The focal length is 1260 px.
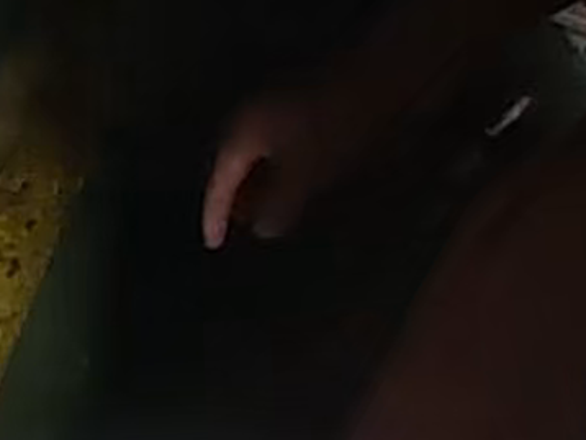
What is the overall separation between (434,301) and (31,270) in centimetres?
79.0

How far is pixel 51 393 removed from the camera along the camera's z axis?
4.460 ft

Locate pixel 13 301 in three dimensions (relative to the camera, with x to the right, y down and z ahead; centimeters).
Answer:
(-28.9, 8.6, 129.9)

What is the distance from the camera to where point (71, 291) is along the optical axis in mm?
1402

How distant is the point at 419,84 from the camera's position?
617 millimetres

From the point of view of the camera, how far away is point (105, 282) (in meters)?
1.426

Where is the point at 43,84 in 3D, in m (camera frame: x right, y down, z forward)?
(-0.279, -0.151, 1.393)

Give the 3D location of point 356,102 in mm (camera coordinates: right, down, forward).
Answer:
(31, -58, 626)

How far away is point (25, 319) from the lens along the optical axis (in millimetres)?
1303

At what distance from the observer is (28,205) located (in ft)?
4.371

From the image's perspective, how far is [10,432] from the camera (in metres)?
1.318

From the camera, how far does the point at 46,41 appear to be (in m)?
1.392

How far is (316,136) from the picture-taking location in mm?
627
